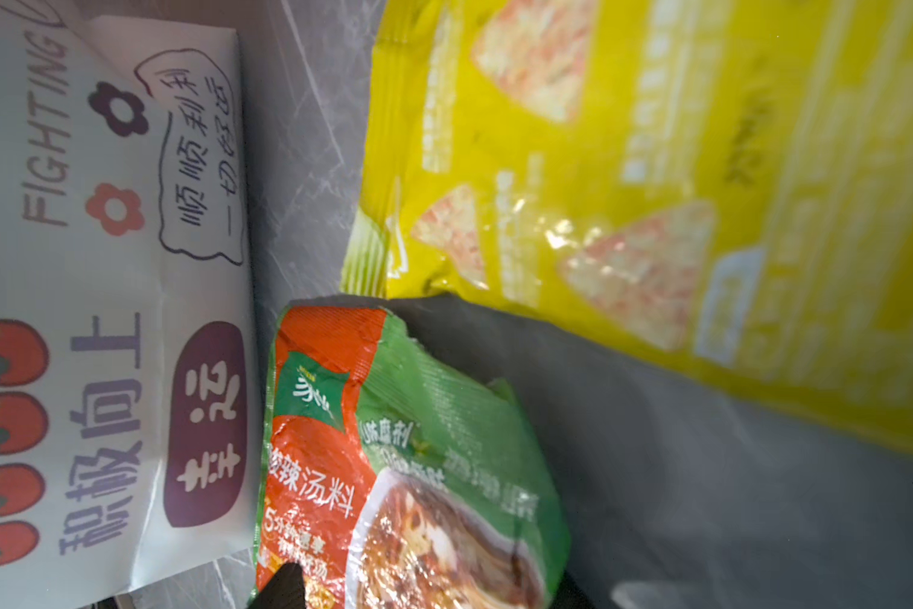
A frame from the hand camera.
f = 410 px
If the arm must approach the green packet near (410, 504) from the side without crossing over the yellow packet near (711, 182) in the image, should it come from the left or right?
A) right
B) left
B)
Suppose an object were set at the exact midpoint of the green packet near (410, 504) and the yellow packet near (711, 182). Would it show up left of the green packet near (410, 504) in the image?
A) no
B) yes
A)
